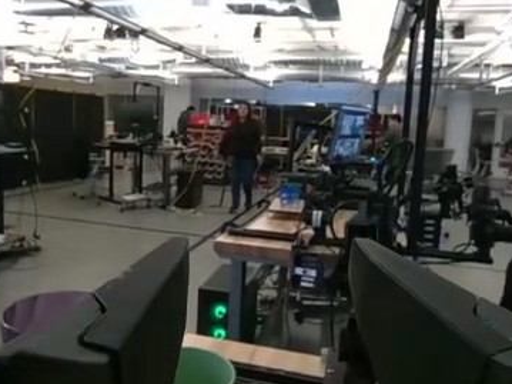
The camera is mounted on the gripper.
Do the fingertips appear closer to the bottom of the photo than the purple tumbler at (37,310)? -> No.
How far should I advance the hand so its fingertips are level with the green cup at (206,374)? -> Approximately 21.5 cm.
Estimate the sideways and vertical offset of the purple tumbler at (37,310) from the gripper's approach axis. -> Left 18.5 cm, then down 18.9 cm.
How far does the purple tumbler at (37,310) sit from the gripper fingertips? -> Approximately 36.0 cm.
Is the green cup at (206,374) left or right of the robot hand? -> Left.
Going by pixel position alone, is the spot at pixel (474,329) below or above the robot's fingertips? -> Below.
